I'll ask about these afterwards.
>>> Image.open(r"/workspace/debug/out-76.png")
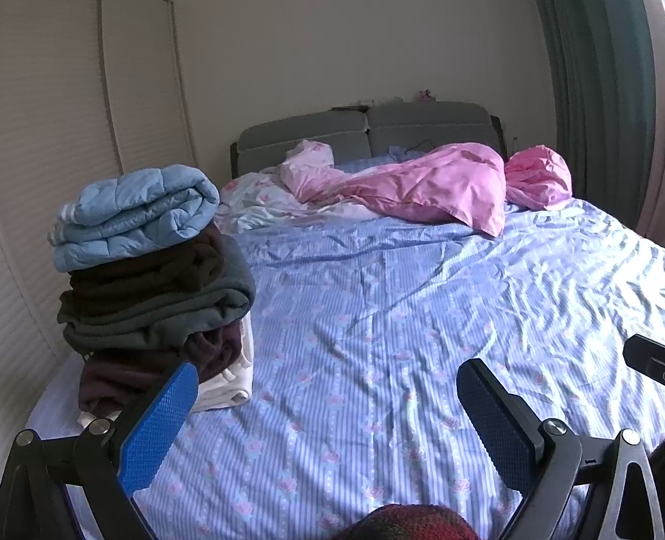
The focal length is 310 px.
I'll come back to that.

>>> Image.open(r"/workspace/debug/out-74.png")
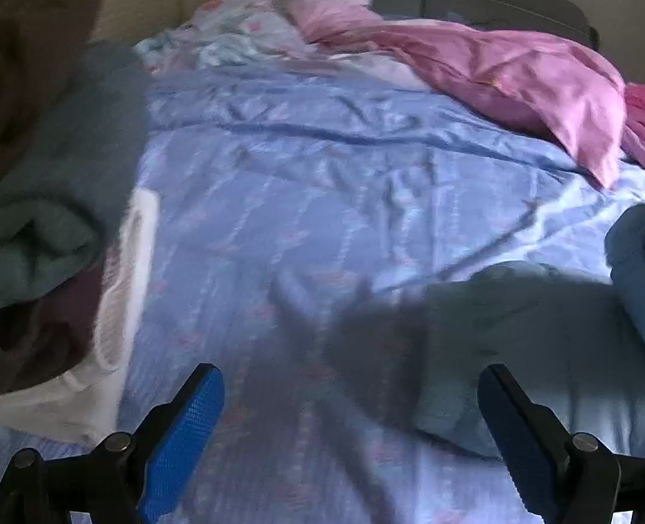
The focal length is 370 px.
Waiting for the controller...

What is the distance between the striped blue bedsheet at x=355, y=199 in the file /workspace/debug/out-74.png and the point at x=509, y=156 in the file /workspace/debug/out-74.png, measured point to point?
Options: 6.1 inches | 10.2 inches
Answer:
10.2 inches
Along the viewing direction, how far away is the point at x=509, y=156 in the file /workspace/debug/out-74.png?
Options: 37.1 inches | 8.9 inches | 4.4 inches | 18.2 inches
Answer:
18.2 inches
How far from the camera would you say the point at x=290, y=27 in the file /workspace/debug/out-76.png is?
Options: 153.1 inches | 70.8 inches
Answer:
70.8 inches
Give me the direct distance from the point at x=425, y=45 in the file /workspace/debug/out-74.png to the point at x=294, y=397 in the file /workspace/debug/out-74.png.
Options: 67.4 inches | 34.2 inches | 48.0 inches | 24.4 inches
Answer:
24.4 inches
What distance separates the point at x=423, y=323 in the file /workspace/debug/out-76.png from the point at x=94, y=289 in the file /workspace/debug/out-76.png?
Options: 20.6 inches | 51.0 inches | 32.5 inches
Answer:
20.6 inches
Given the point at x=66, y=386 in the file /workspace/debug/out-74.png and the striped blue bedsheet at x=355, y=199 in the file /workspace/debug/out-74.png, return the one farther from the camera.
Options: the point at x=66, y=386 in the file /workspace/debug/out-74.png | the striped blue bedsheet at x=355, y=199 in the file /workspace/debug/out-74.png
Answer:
the striped blue bedsheet at x=355, y=199 in the file /workspace/debug/out-74.png
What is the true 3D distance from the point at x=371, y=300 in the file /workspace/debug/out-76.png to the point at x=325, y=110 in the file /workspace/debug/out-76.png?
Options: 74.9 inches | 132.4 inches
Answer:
74.9 inches
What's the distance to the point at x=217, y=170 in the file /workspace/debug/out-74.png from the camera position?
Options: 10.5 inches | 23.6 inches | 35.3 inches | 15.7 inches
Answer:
15.7 inches
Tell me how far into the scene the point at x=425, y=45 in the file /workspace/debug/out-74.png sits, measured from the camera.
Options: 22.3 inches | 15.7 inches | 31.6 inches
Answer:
22.3 inches
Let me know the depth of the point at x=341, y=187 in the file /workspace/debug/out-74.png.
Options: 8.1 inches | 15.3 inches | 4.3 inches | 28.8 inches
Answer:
15.3 inches
